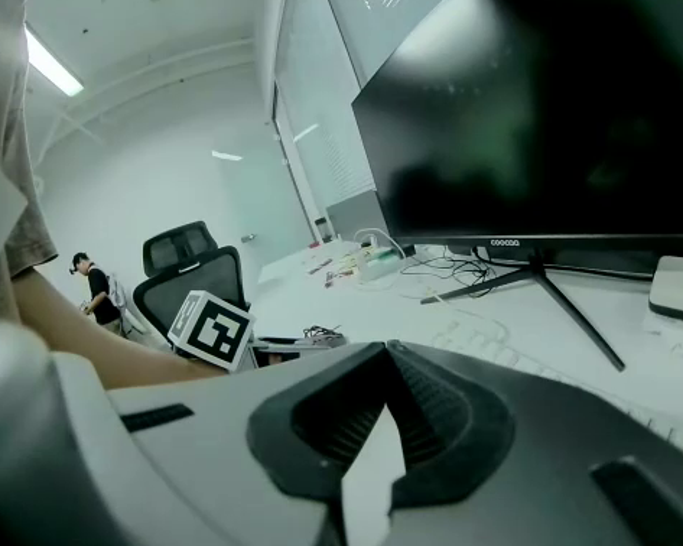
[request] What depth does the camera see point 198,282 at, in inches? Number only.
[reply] 37.1
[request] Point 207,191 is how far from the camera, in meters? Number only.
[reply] 2.469
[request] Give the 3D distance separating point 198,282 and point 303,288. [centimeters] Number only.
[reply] 52.2
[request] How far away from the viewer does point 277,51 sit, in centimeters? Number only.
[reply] 122.7
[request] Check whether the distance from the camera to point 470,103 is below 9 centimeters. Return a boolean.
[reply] False
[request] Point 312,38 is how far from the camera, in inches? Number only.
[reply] 28.4
